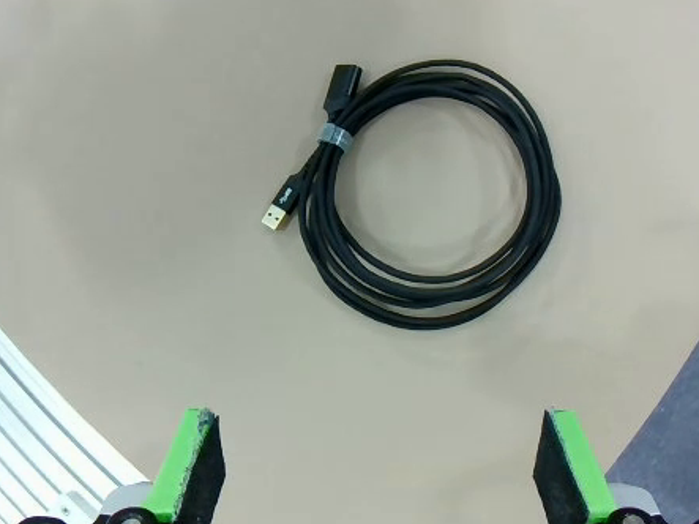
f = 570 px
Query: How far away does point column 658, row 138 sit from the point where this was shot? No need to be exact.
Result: approx. 33 centimetres
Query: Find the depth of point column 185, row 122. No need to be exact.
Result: approx. 35 centimetres
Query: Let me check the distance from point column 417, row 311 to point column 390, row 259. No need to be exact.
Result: approx. 3 centimetres
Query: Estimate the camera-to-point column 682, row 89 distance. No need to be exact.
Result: approx. 33 centimetres
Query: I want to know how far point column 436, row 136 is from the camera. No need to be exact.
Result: approx. 34 centimetres
